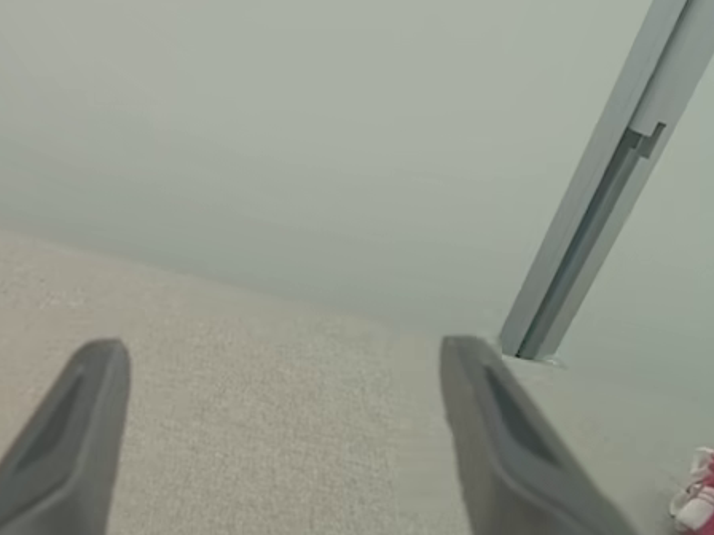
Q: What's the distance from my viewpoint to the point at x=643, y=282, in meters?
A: Depth: 0.818 m.
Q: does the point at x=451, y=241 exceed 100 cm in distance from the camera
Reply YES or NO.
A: NO.
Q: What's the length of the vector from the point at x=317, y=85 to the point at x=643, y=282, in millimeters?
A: It comes to 387 mm.
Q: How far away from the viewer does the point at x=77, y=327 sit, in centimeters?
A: It's 37.7 cm away.
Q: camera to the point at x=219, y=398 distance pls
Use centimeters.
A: Approximately 35.4 cm.
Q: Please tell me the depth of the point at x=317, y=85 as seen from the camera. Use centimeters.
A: The camera is 70.3 cm from the point at x=317, y=85.
